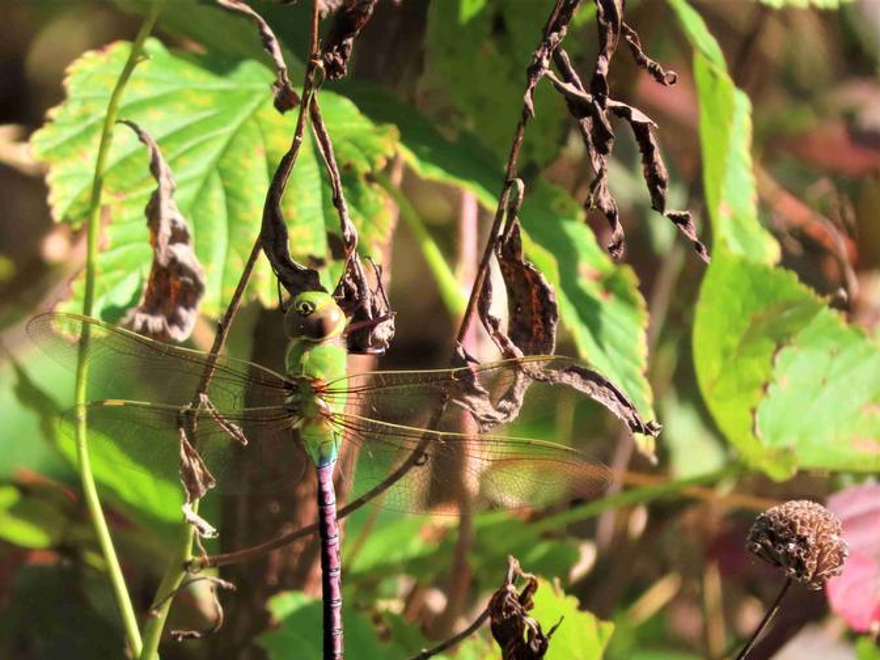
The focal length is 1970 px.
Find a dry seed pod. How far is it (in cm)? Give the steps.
Position in the image: (800, 541)
Edge pixels: (753, 521), (843, 562)
Size in the image = √((843 - 753)² + (562 - 521)²) = 99 px
Actual size ≈ 1.7 cm
Depth = focal length · actual size / size in the image = 1970 · 1.7 / 99 = 33.8 cm
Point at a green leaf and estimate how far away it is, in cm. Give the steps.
Position in the image: (203, 165)
Edge pixels: (33, 144), (381, 194)
Size in the image = √((381 - 33)² + (194 - 144)²) = 352 px
Actual size ≈ 6.9 cm
Depth = focal length · actual size / size in the image = 1970 · 6.9 / 352 = 38.6 cm
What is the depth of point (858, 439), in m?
0.422
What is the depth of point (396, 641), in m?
0.424
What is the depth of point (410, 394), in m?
0.394
